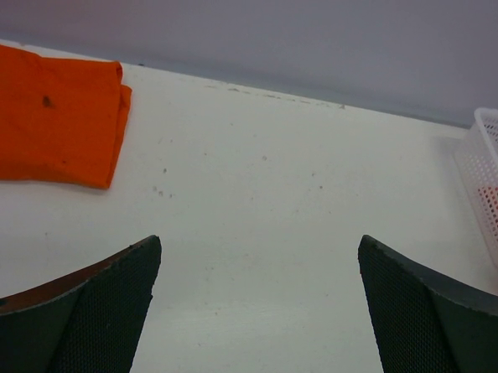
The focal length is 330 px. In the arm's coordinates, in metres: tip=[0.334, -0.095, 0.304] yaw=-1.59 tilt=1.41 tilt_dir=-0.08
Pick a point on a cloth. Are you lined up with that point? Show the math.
Cloth: at (64, 106)
Spot straight below the gripper: (185, 348)
Offset right in the image ≈ -0.207 m
Offset up in the image ≈ 0.292 m
Image right, in the arm's axes = (cos(yaw), sin(yaw)) = (cos(-1.59), sin(-1.59)) = (-0.019, -1.000)
Image up, in the arm's axes = (-sin(yaw), cos(yaw)) = (1.000, -0.019)
Move = offset right × image right + offset up × image up = -0.207 × (-0.019, -1.000) + 0.292 × (1.000, -0.019) = (0.296, 0.201) m
New position = tip + move = (0.334, -0.095) + (0.296, 0.201) = (0.630, 0.106) m
Distance to move = √(0.296² + 0.201²) = 0.358 m
Lined up (within 0.02 m)? 0.358 ≥ 0.02, so no
